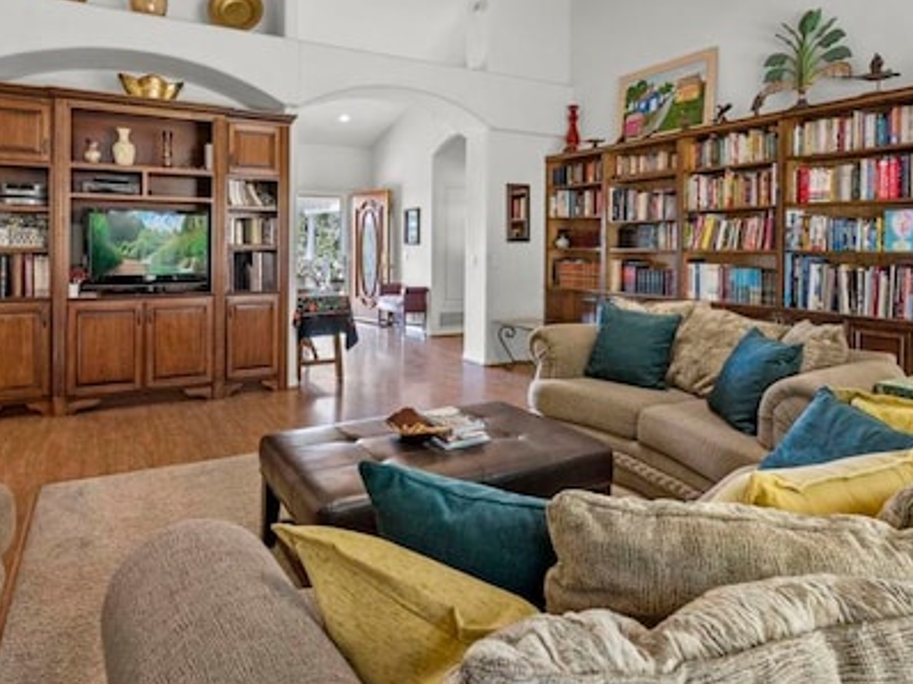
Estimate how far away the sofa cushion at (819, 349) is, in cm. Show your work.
Endpoints: (782, 341), (847, 341)
Actual span ≈ 28.1 cm
Span in pixels = 847 − 782 = 65 px
Focal length ≈ 660 px
Depth = focal length × actual span / span in pixels = 660 × 28.1 / 65 = 285.3 cm
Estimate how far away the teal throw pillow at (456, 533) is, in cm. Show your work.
Endpoints: (372, 509), (554, 555)
Actual span ≈ 27.6 cm
Span in pixels = √((554 − 372)² + (555 − 509)²) = 188 px
Depth = focal length × actual span / span in pixels = 660 × 27.6 / 188 = 96.9 cm
